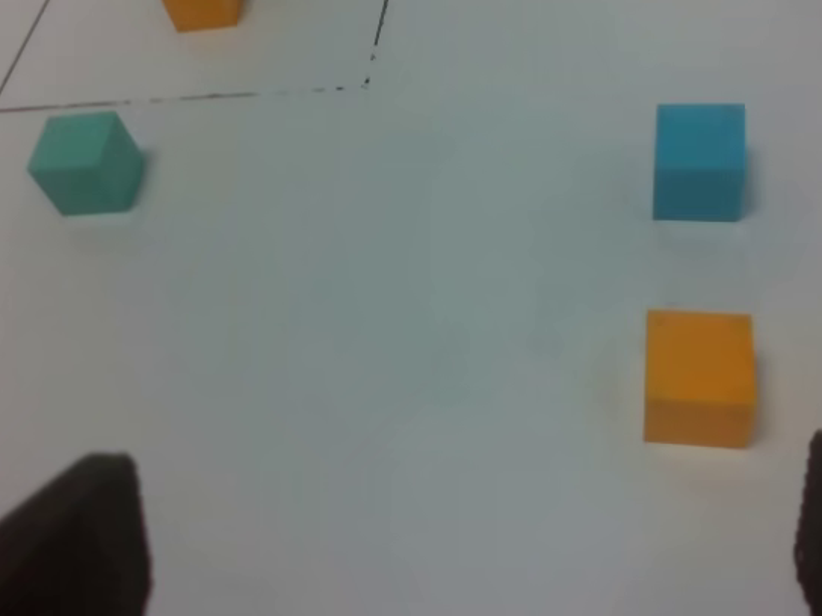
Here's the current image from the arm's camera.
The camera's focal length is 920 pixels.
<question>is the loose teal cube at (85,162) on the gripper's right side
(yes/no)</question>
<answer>no</answer>
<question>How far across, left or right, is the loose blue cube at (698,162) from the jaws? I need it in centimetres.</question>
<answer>12.6 centimetres right</answer>
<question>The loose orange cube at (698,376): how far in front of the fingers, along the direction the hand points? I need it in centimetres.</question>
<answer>roughly 20.6 centimetres</answer>
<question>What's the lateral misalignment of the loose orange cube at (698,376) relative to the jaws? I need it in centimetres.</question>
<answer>10.5 centimetres right</answer>
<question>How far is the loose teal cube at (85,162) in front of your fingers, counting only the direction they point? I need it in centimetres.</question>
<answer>roughly 36.2 centimetres</answer>
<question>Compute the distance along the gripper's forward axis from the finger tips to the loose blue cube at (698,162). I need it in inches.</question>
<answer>roughly 11.7 inches</answer>
